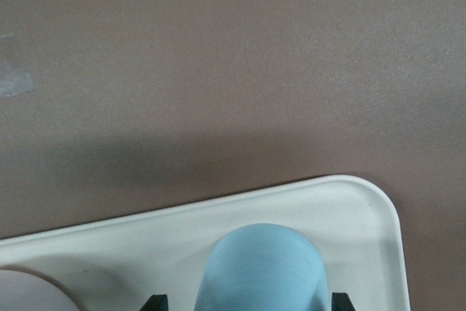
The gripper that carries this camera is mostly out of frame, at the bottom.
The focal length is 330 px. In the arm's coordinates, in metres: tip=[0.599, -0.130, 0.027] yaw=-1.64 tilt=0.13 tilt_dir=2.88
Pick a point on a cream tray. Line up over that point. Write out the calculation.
Cream tray: pixel (369, 219)
Where the gripper would land: (255, 272)
Offset right in the picture ≈ 0.067 m
Offset up in the picture ≈ 0.033 m
Picture right, in the arm's axes = (cos(yaw), sin(yaw)) = (cos(-1.64), sin(-1.64)) = (-0.069, -0.998)
Picture up, in the arm's axes = (-sin(yaw), cos(yaw)) = (0.998, -0.069)
Move = offset right · picture right + offset up · picture up = 0.067 · (-0.069, -0.998) + 0.033 · (0.998, -0.069) = (0.028, -0.069) m
New position = tip + move = (0.599, -0.130) + (0.028, -0.069) = (0.627, -0.199) m
Distance to move = √(0.028² + (-0.069)²) = 0.074 m
Lined up before the move (within 0.02 m)? 0.074 ≥ 0.02, so no
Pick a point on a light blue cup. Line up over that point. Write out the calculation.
Light blue cup: pixel (264, 298)
Where the gripper would land: (255, 272)
Offset right in the picture ≈ 0.009 m
Offset up in the picture ≈ 0.026 m (measured parallel to the ground, though from here the point appears below the landing spot)
Picture right, in the arm's axes = (cos(yaw), sin(yaw)) = (cos(-1.64), sin(-1.64)) = (-0.069, -0.998)
Picture up, in the arm's axes = (-sin(yaw), cos(yaw)) = (0.998, -0.069)
Move = offset right · picture right + offset up · picture up = 0.009 · (-0.069, -0.998) + 0.026 · (0.998, -0.069) = (0.025, -0.011) m
New position = tip + move = (0.599, -0.130) + (0.025, -0.011) = (0.624, -0.141) m
Distance to move = √(0.025² + (-0.011)²) = 0.027 m
Lined up before the move (within 0.02 m)? 0.027 ≥ 0.02, so no
